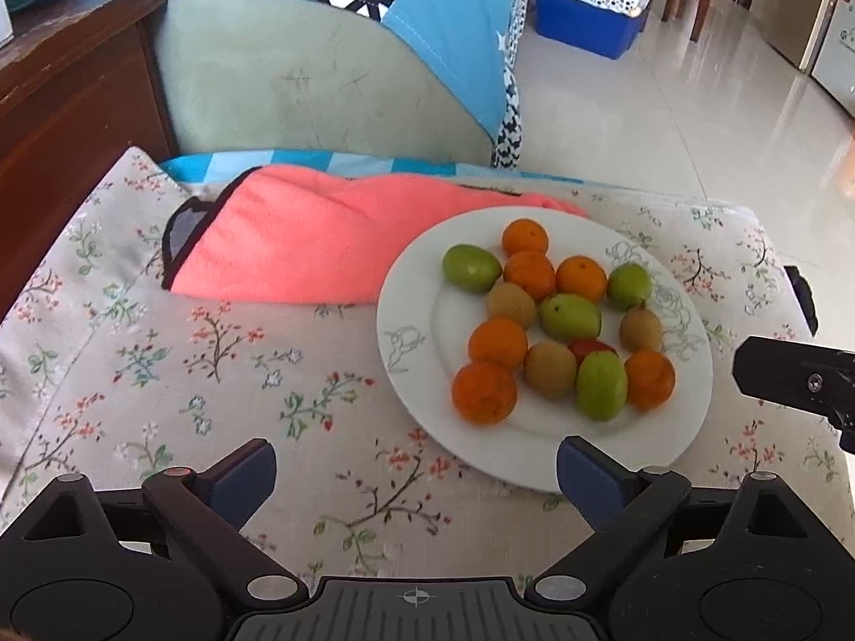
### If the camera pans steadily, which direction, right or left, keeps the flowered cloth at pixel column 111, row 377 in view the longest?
left

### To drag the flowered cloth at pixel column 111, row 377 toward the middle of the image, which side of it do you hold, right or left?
right

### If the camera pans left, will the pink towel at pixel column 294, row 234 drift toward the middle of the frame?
yes

